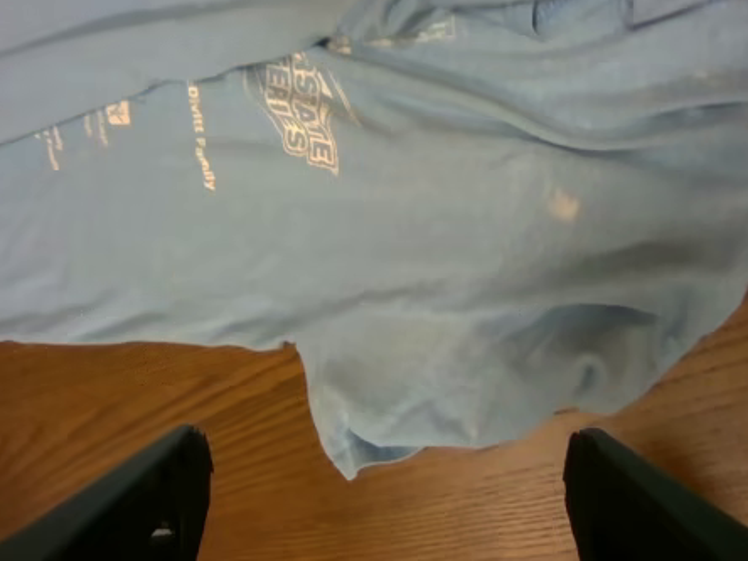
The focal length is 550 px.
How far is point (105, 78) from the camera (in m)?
0.341
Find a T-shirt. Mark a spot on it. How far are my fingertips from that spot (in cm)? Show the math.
Where the fingertips would meet: pixel (384, 456), depth ≈ 9.5 cm
T-shirt: pixel (470, 201), depth ≈ 28.2 cm
Ahead = object depth − fingertip depth = 28.2 − 9.5 = 18.7 cm
Right of the fingertips ≈ 4.4 cm
Down from the fingertips ≈ -6.3 cm
Straight-line distance = √(ahead² + right² + down²) = √(18.7² + 4.4² + (-6.3)²) = 20.2 cm
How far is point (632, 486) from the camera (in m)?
0.070
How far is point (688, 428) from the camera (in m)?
0.273
